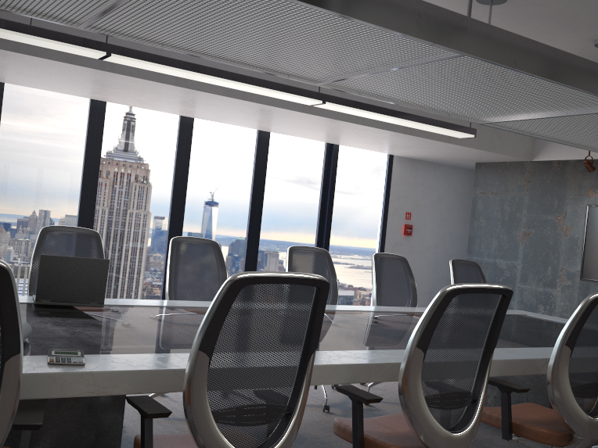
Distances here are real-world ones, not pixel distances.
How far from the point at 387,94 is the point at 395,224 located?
5931mm

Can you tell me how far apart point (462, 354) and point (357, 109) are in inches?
153

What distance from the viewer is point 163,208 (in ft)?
28.4

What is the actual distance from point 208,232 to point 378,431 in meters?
6.21

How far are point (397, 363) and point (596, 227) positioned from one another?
6.30 metres

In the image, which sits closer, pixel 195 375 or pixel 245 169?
pixel 195 375

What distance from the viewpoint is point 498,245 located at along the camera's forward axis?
32.5 ft

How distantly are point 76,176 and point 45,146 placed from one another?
49cm

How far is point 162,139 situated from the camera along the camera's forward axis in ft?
28.2

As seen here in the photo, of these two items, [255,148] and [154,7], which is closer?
[154,7]

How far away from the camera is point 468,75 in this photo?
163 inches

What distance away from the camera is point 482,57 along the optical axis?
3.68m

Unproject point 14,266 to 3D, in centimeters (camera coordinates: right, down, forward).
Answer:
(-319, 47, 771)

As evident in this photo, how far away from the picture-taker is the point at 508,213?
9811 millimetres

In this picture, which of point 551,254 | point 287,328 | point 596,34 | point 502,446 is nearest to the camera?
point 287,328

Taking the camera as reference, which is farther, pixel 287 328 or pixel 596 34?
pixel 596 34

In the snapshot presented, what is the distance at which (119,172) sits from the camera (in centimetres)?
832

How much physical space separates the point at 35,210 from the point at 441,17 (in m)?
5.74

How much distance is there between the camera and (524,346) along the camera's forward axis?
13.5 feet

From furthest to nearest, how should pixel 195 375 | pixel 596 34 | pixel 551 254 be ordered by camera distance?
pixel 551 254 > pixel 596 34 > pixel 195 375

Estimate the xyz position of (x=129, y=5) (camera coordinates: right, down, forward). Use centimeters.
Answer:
(-83, -107, 338)

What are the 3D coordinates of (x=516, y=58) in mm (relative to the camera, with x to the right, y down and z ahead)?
(1196, -911, 3828)

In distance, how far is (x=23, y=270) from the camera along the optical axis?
7.76 metres
